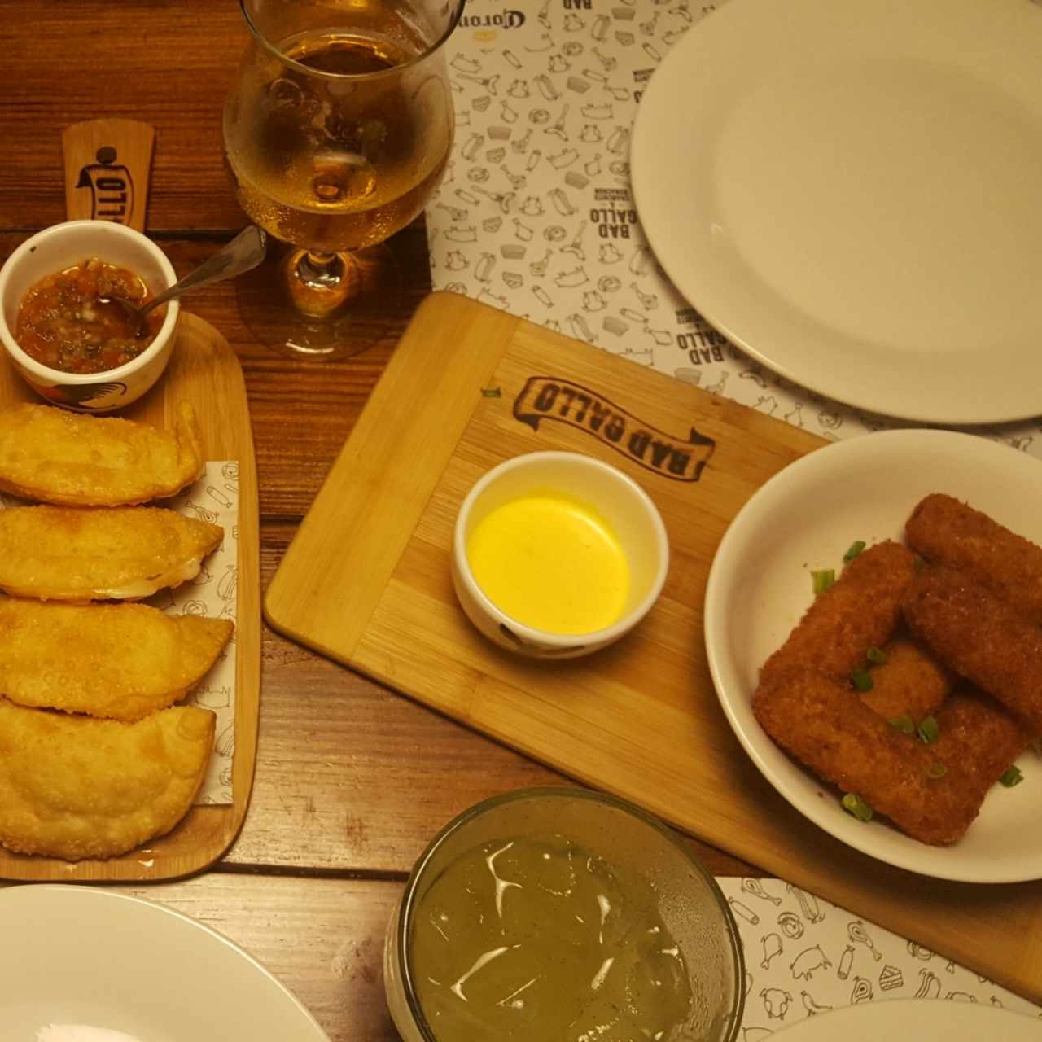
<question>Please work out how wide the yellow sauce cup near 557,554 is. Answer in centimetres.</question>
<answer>Approximately 7.5cm.</answer>
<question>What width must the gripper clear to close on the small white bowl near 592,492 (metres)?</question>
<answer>Approximately 0.075m.</answer>
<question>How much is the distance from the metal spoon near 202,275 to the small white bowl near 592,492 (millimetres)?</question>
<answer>Approximately 164mm.</answer>
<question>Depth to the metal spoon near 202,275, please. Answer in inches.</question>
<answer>Approximately 23.7in.</answer>
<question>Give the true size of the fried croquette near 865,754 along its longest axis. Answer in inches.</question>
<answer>Approximately 3.4in.</answer>
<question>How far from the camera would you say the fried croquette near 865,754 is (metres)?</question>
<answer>Approximately 0.566m.</answer>
